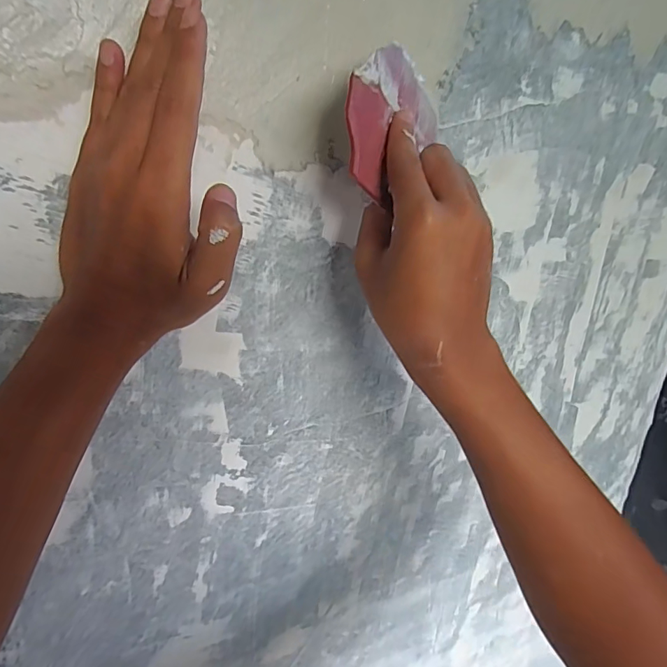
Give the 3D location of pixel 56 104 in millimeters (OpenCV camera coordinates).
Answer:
(-143, -118, 231)

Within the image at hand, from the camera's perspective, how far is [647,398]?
2.030 ft

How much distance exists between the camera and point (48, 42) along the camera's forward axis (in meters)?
0.223

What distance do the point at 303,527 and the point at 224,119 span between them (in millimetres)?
334

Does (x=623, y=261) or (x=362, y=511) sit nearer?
(x=362, y=511)

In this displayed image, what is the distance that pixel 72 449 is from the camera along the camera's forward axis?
0.221m

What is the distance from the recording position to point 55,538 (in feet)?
0.983

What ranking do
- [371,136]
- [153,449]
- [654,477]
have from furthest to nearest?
1. [654,477]
2. [153,449]
3. [371,136]

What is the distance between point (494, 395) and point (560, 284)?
0.268 metres

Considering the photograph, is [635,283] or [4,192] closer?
[4,192]

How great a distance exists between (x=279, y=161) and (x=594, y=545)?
0.965 feet

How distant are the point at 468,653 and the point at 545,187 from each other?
1.968 ft

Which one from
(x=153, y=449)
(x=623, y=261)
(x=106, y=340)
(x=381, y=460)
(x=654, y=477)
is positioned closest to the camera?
(x=106, y=340)

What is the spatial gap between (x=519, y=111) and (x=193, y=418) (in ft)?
1.175

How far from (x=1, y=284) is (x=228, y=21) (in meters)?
0.194

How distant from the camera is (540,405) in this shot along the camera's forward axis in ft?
1.706

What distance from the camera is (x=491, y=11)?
13.06 inches

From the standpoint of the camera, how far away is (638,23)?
399mm

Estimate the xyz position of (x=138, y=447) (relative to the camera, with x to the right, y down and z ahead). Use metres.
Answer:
(-0.134, 0.079, 0.309)

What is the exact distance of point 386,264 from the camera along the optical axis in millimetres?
255

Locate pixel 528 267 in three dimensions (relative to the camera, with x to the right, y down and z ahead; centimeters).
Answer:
(19.0, -6.4, 43.8)

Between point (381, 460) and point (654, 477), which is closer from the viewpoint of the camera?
point (381, 460)

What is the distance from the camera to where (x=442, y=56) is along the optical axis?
326 millimetres
